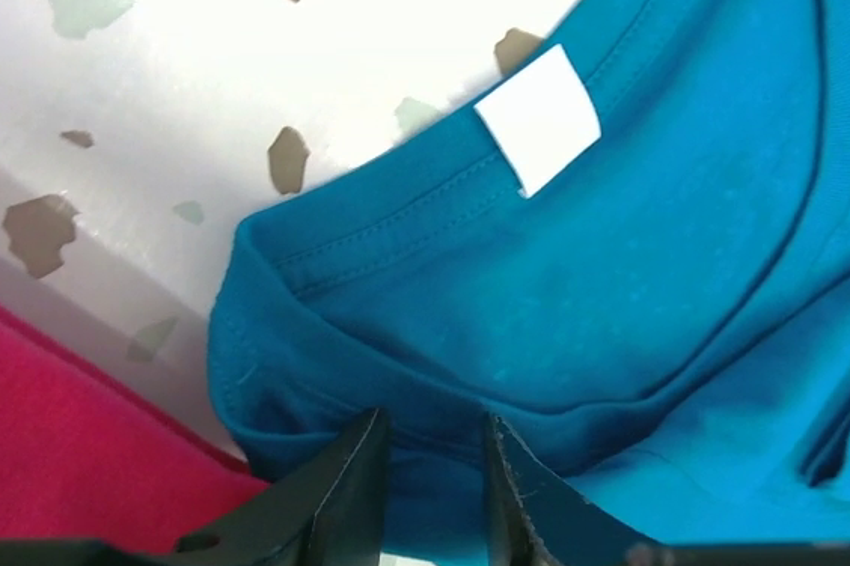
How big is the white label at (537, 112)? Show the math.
Physical size ≈ 2.4 cm
Edge pixels: (515, 74), (568, 165)
Apparent size = √((568 - 515)² + (165 - 74)²) = 105 px
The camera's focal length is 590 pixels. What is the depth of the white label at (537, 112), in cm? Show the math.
Distance from the camera = focal length × physical size / apparent size = 590 × 2.4 / 105 = 13.5 cm
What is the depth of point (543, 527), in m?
0.08
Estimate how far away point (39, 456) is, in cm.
10.0
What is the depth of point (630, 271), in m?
0.16
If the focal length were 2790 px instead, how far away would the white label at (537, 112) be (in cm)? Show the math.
Distance from the camera = focal length × physical size / apparent size = 2790 × 2.4 / 105 = 63.8 cm
